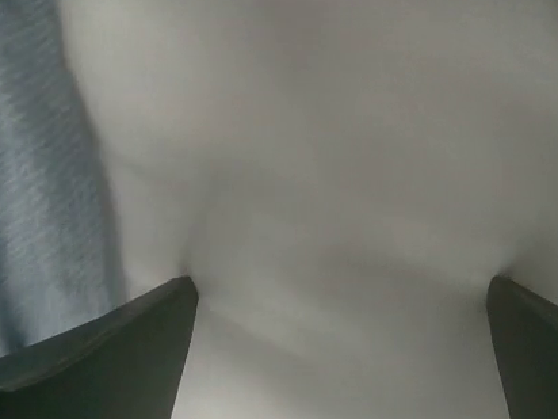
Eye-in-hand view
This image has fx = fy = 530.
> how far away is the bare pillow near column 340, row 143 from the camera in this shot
14.2cm
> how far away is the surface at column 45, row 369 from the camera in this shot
8.7cm
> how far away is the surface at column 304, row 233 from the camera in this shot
14.7cm
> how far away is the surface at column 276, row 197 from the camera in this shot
14.7cm
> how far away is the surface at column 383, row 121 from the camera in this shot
13.9cm
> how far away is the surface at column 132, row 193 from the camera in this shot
16.1cm
